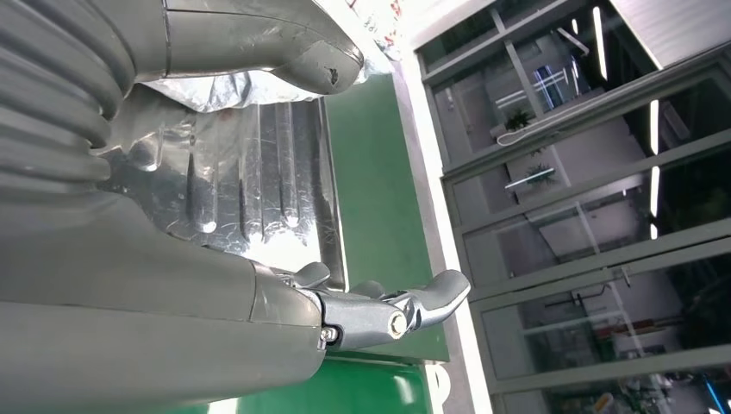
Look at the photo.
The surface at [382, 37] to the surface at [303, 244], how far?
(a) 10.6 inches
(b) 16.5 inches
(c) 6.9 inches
b
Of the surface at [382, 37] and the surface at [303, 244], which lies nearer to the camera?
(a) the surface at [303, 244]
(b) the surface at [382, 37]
a
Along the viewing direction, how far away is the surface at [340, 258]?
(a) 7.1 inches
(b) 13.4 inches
b
